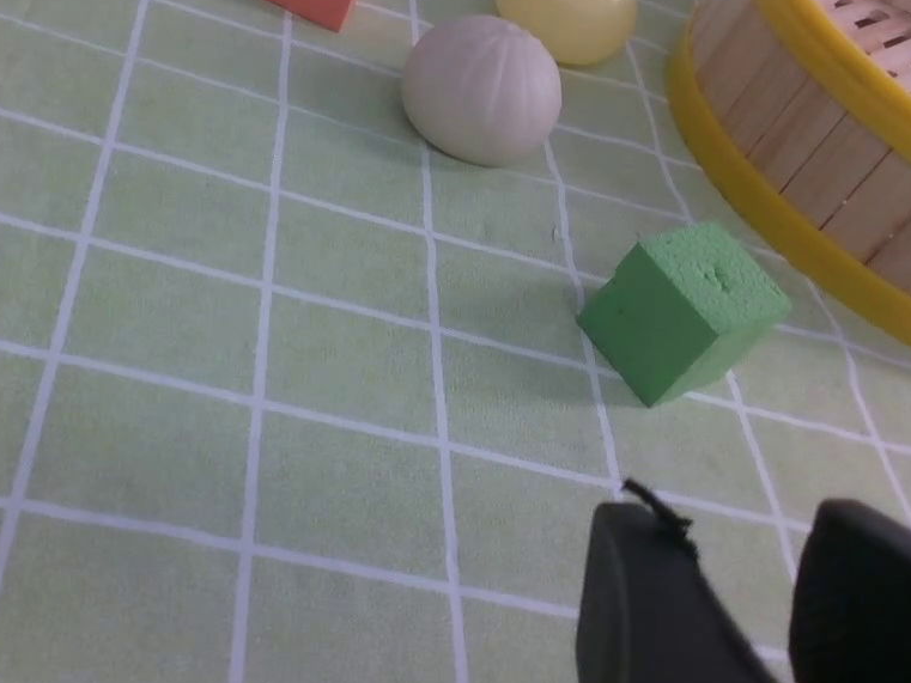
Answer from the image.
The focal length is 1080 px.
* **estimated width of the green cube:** 48 mm
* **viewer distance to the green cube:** 281 mm
